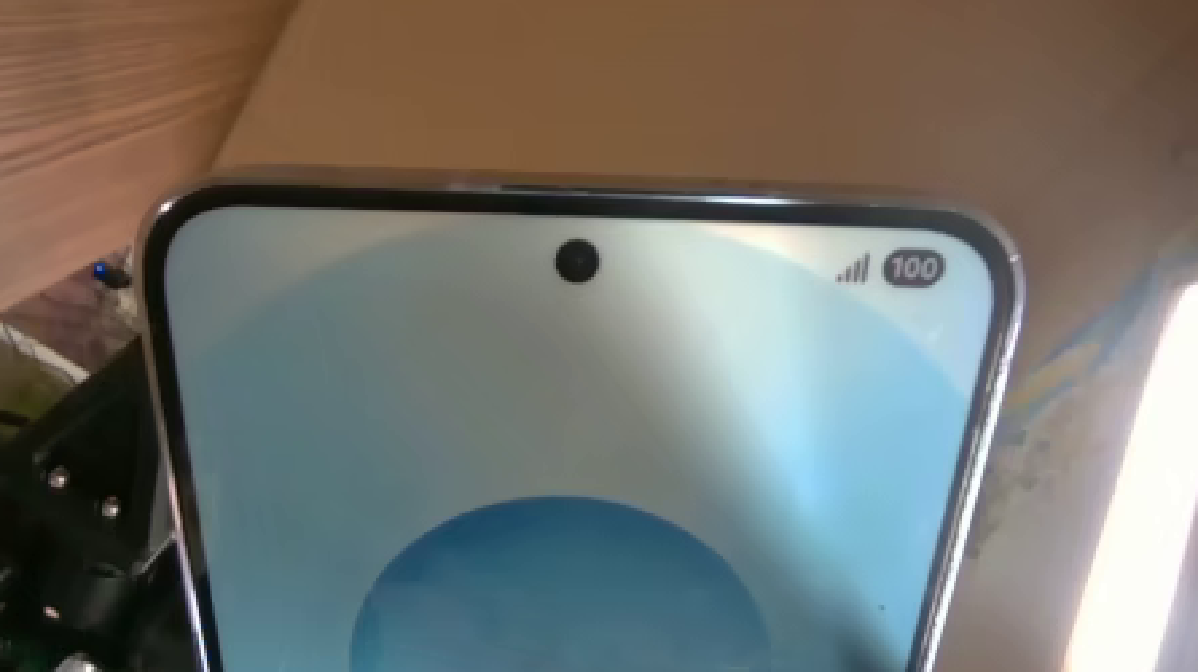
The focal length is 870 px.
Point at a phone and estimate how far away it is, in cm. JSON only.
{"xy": [576, 423], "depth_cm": 7.5}
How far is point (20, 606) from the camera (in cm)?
42.5
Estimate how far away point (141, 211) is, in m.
0.78
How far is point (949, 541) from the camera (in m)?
0.08
